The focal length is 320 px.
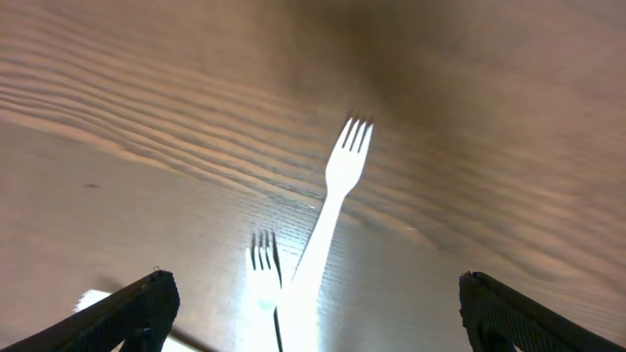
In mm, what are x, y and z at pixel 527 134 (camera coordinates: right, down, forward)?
(163, -33, 242)

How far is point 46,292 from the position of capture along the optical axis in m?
0.274

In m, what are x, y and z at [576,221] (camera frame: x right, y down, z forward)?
(0.206, 0.035, 0.248)

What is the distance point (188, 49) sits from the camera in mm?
247

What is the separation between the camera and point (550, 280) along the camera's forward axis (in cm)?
25.4

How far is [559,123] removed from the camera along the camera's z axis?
9.47 inches

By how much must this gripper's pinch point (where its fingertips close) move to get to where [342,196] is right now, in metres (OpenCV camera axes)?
(0.023, -0.018, 0.158)

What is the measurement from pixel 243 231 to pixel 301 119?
0.102 meters

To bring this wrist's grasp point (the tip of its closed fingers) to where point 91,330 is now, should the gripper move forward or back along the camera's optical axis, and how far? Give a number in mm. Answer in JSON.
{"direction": "back", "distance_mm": 33}

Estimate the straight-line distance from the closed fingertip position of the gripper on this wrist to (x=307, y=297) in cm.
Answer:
17.7

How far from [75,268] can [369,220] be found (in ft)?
0.831

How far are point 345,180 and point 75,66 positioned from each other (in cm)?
23.5

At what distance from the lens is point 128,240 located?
0.265 m

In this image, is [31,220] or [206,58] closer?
[206,58]

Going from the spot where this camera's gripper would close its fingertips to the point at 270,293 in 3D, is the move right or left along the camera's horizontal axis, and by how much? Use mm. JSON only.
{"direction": "left", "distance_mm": 36}

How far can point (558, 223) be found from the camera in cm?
24.9

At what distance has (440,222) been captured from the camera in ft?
0.829

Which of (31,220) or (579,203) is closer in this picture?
(579,203)

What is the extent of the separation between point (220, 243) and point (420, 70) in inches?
8.25

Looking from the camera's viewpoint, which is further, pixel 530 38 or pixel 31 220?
pixel 31 220

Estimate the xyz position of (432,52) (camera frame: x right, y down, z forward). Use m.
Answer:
(0.089, -0.094, 0.239)

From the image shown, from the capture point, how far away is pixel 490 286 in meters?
0.081

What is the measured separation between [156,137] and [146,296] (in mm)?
204

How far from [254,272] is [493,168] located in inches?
8.13

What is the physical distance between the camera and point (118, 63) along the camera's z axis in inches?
9.84
